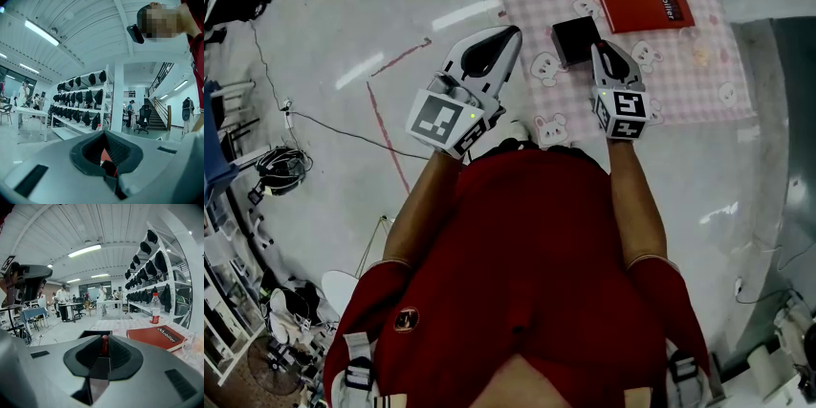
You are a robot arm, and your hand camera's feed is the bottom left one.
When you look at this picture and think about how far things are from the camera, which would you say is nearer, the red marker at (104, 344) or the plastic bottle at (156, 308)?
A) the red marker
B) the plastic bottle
A)
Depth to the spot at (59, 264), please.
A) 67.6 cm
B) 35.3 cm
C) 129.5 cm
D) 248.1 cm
D)
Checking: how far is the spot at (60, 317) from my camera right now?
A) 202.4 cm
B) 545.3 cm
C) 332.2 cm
C)
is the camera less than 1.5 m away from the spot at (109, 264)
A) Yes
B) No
B)
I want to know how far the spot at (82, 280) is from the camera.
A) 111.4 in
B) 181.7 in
B)
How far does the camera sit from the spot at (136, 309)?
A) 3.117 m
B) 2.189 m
A)
